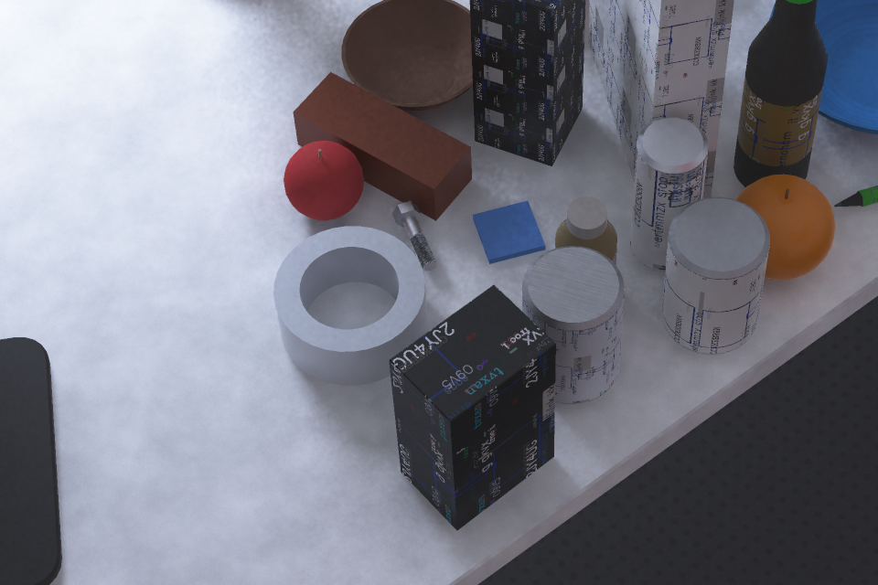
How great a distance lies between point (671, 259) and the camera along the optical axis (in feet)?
5.05

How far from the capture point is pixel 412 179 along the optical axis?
1.66 meters

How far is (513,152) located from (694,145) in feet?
0.69

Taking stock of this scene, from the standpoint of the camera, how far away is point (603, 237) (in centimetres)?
156.4

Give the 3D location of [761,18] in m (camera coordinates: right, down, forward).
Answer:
(0.276, -0.234, 1.793)

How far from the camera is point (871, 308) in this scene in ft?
8.46

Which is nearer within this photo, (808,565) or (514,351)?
(514,351)

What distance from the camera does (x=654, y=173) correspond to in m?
1.55

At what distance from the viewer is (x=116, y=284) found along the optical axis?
166.4 cm

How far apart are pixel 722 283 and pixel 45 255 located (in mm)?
546

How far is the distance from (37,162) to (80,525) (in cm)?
34.5

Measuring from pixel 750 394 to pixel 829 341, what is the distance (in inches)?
4.96

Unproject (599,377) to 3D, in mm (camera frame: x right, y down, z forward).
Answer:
(119, 63, 1561)

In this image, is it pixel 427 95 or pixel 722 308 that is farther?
pixel 427 95

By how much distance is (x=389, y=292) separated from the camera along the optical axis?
1649mm

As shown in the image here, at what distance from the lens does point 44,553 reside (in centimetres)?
152.1

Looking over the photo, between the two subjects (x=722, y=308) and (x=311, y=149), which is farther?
(x=311, y=149)
